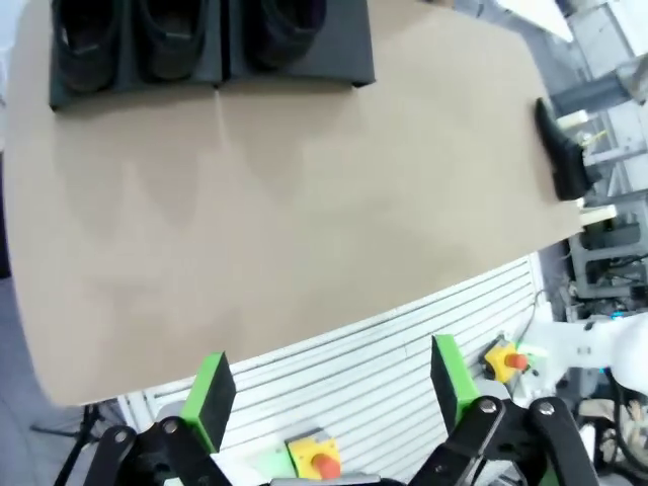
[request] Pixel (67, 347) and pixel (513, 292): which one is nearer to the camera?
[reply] Pixel (67, 347)
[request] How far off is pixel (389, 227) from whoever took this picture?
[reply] About 21.6 inches
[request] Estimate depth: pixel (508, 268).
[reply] About 34.2 inches
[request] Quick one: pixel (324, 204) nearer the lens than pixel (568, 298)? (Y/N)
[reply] Y
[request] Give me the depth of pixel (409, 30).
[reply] About 24.6 inches
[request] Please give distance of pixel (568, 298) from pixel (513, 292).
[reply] About 75.2 inches
